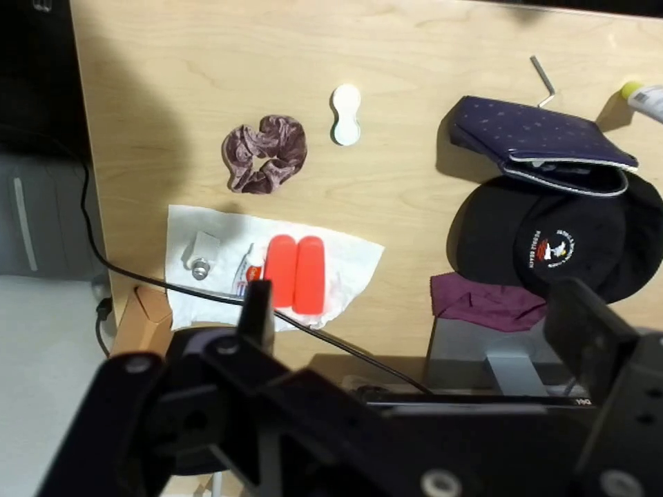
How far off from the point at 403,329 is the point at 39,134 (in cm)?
90.4

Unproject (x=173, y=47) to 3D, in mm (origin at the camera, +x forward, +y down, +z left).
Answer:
(520, -208, 163)

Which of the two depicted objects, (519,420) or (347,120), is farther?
(347,120)

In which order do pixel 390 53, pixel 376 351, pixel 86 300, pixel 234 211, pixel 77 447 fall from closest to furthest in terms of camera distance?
pixel 77 447
pixel 390 53
pixel 234 211
pixel 376 351
pixel 86 300

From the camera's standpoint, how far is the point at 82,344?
1.239 metres

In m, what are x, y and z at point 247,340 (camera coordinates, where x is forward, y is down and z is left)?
(0.118, 0.022, 0.020)

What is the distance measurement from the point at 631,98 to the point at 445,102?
7.97 inches

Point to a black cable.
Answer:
(204, 295)

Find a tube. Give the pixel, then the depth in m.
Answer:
(248, 269), 0.674 m

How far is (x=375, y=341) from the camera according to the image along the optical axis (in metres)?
0.768

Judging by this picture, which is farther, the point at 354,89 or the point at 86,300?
the point at 86,300

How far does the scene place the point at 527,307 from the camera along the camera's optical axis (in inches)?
29.18

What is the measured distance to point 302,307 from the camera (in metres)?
0.665

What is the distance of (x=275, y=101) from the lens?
1.845 feet

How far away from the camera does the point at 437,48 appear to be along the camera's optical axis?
1.812 ft

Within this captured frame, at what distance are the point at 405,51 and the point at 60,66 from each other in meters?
0.818

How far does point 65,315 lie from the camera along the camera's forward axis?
4.232 ft

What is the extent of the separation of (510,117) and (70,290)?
48.20 inches

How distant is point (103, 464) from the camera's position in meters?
0.080
